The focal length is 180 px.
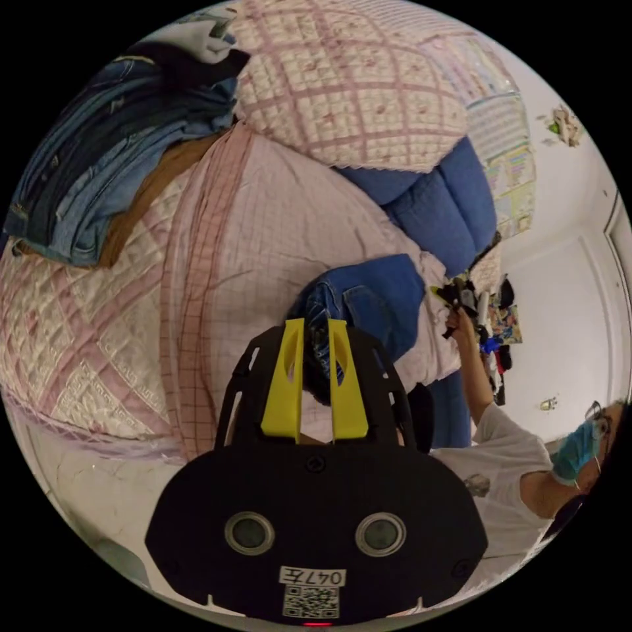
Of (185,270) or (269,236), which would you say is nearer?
(185,270)

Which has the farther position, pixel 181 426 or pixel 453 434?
pixel 453 434

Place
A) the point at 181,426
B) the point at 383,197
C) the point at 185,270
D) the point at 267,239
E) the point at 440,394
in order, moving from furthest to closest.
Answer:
the point at 440,394 → the point at 383,197 → the point at 267,239 → the point at 185,270 → the point at 181,426

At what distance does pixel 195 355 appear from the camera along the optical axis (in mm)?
260

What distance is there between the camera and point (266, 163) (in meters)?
0.47

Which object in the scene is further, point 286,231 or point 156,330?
point 286,231

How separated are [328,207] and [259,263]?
1.394ft

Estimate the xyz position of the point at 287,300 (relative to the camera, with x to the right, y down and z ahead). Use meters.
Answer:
(-0.071, -0.045, 0.406)

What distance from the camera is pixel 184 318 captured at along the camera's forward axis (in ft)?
0.85

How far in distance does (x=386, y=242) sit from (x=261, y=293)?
77.6 cm

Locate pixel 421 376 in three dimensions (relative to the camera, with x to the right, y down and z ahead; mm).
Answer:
(483, 264, 766)

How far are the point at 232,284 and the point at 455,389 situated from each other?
263.1cm

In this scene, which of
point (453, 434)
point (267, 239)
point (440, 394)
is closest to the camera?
point (267, 239)

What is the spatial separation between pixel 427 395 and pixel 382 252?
70.3 cm

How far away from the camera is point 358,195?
791 millimetres

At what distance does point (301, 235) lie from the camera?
491 millimetres

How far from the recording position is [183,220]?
11.29 inches

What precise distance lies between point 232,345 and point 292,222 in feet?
1.24

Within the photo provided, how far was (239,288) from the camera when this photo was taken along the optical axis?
0.33 m

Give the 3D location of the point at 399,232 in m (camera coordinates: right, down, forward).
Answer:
(0.544, -0.600, 1.098)

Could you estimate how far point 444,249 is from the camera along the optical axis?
129.6 cm

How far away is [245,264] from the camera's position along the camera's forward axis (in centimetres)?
35.5
